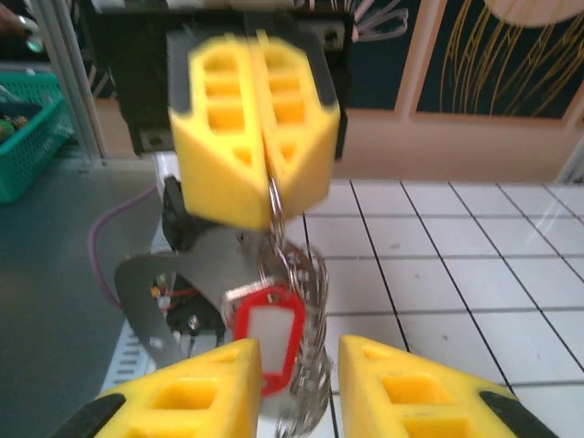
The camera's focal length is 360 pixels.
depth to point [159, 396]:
66 mm
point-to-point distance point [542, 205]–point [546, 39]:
294 mm
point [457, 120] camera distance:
715 mm
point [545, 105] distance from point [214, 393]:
860 mm
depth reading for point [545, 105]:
710 mm
